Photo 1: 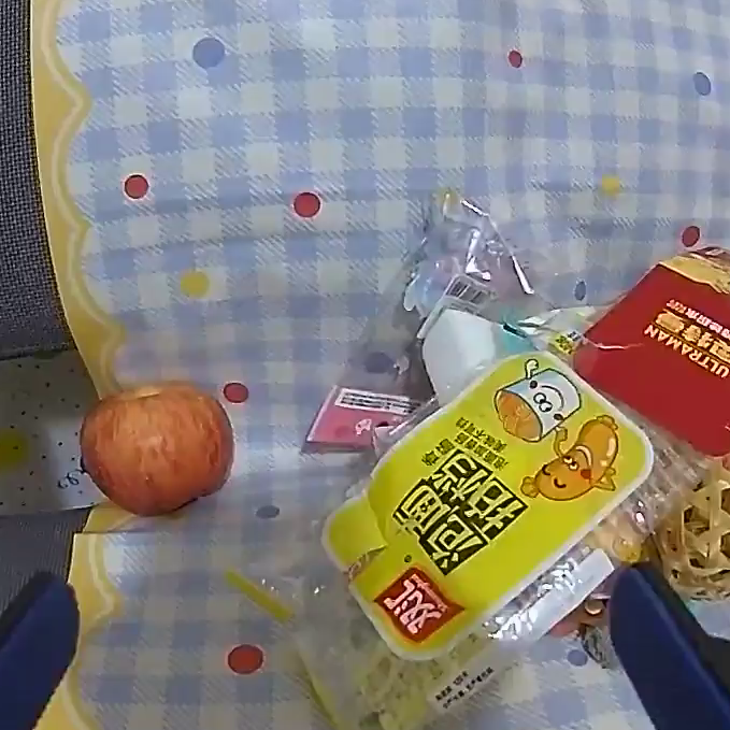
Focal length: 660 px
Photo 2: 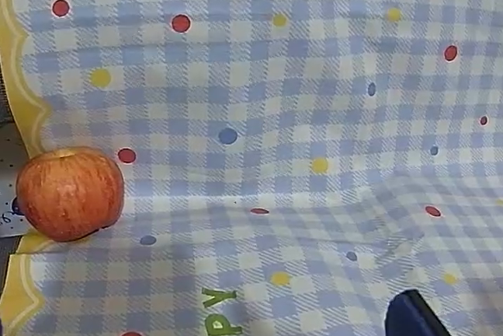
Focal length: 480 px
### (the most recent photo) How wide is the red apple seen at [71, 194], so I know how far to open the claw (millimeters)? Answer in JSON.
{"answer_mm": 82}

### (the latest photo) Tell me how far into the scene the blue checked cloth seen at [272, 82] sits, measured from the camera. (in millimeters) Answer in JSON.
{"answer_mm": 356}

